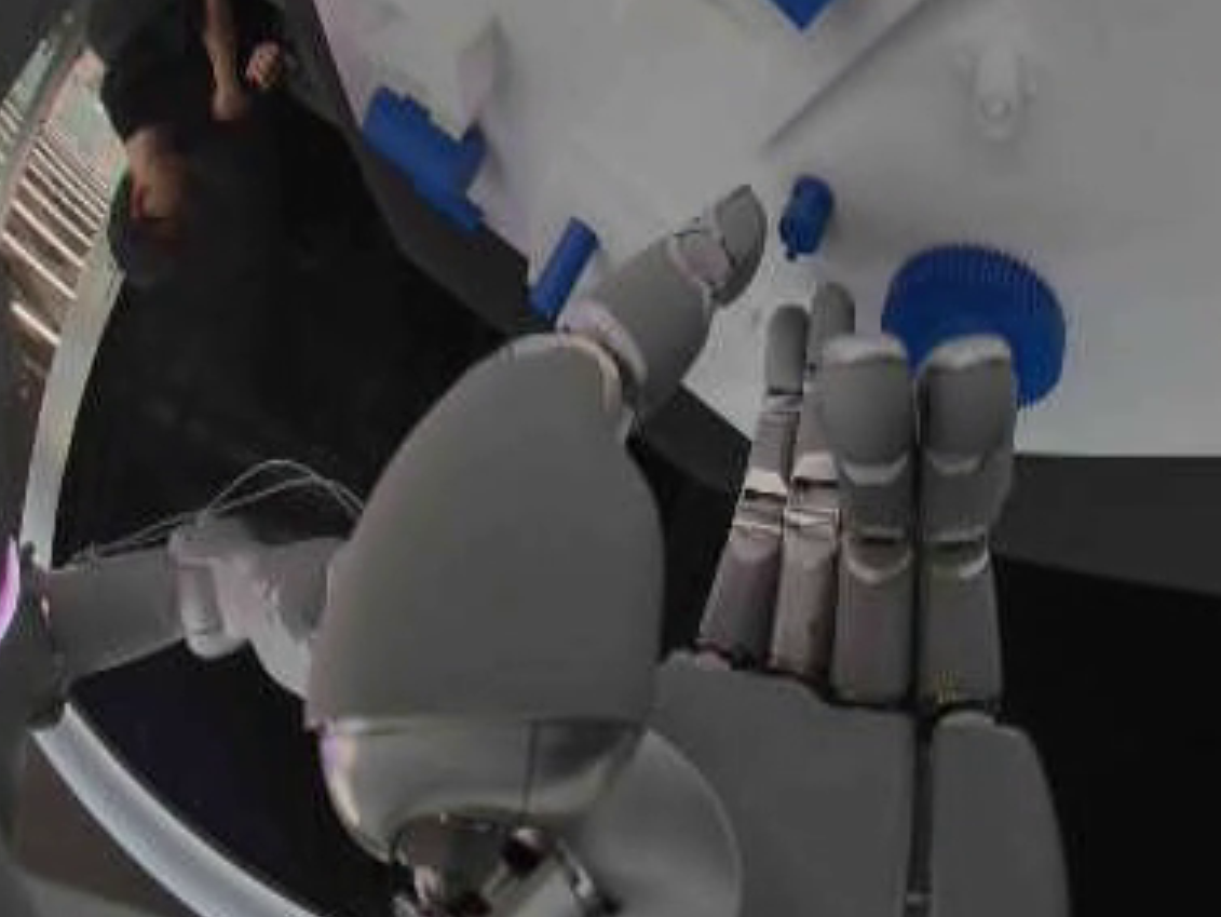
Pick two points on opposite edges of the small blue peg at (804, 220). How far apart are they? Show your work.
Physical size ~ 2.0 cm
Edge pixels: (788, 253), (822, 184)
Size in the image = sqrt((822 - 788)**2 + (253 - 184)**2) = 77 px
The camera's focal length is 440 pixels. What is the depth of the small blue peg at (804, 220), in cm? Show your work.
Depth = focal length * physical size / size in the image = 440 * 2.0 / 77 = 11.4 cm
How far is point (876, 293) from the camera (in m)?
0.147
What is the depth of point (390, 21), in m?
0.127
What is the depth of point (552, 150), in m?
0.177
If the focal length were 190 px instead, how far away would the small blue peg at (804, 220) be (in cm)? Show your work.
Depth = focal length * physical size / size in the image = 190 * 2.0 / 77 = 4.9 cm
